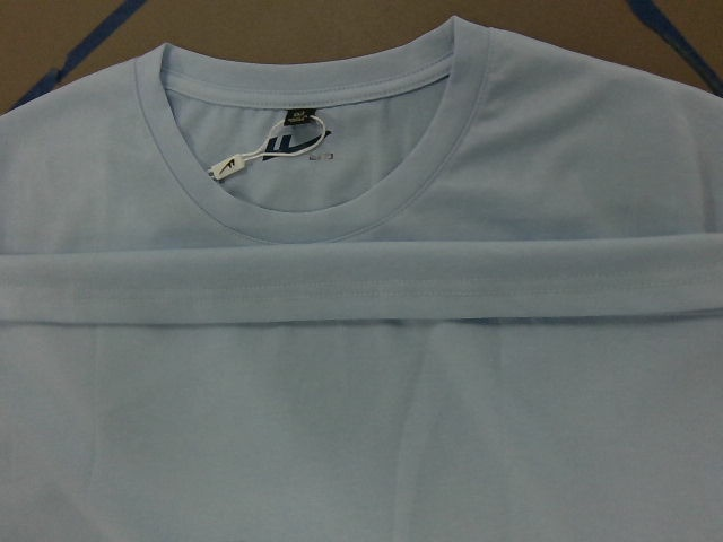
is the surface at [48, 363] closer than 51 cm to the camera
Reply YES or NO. YES.
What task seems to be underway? Folding a T-shirt
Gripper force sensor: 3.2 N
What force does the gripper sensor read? The gripper force sensor reads 3.2 N.
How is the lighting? Rather dim
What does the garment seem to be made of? It seems to be made of soft knit fabric, possibly cotton.
